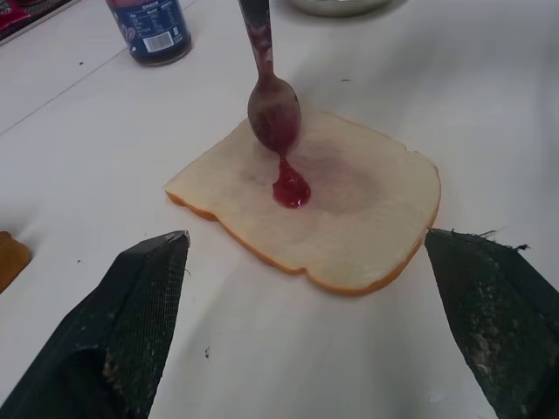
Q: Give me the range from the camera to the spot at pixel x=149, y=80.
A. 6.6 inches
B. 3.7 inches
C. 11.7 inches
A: C
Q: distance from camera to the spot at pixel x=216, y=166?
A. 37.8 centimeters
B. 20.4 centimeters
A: B
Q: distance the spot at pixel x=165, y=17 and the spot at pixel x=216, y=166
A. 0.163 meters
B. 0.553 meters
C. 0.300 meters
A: A
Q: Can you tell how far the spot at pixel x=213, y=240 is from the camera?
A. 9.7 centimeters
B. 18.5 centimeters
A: B
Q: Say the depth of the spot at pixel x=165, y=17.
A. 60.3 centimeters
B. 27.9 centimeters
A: B
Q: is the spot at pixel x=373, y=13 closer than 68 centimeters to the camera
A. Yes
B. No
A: A
